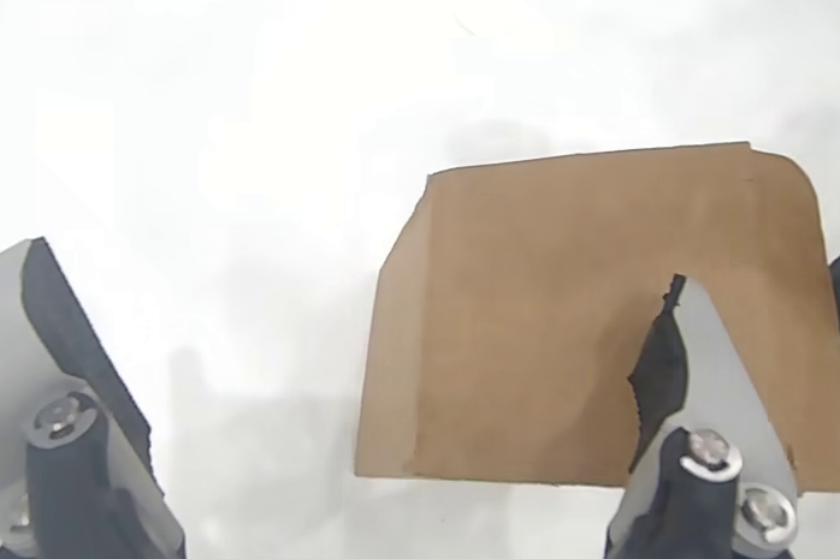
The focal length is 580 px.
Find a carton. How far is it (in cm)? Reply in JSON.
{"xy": [539, 289], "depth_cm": 13.9}
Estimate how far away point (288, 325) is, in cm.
21.9
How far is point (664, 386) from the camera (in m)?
0.101
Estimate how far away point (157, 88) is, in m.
0.242
